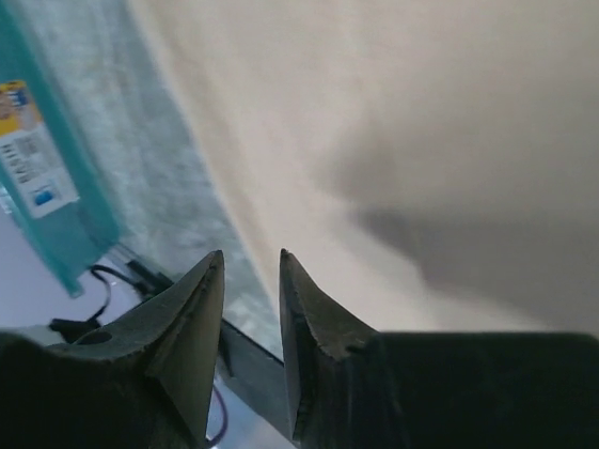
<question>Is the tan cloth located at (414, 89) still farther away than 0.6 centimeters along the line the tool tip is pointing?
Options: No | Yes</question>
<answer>Yes</answer>
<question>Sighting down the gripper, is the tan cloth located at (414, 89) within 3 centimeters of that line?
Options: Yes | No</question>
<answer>No</answer>
